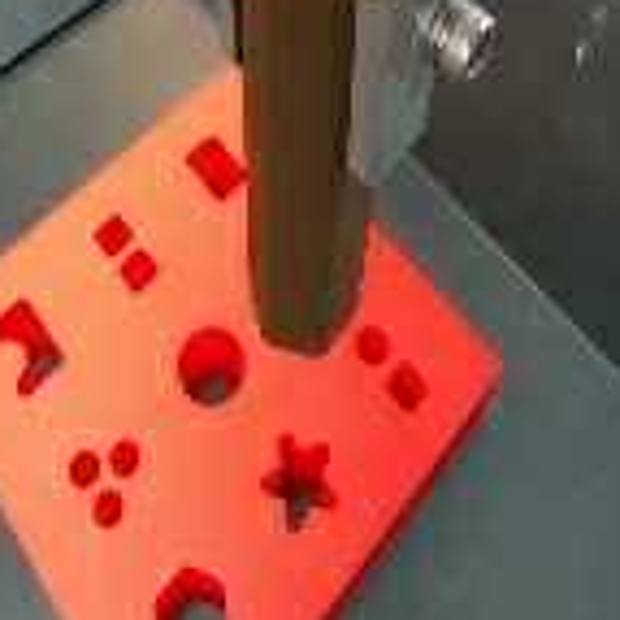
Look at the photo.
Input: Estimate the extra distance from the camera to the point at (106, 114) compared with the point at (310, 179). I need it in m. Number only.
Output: 0.335
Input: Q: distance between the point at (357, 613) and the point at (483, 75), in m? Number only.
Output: 0.247
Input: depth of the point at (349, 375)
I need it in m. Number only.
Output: 0.366
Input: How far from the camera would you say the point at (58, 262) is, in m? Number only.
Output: 0.378
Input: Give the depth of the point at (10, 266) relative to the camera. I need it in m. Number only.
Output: 0.376
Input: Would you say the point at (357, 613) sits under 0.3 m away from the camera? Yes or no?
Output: No
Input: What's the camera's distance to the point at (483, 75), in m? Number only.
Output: 0.416
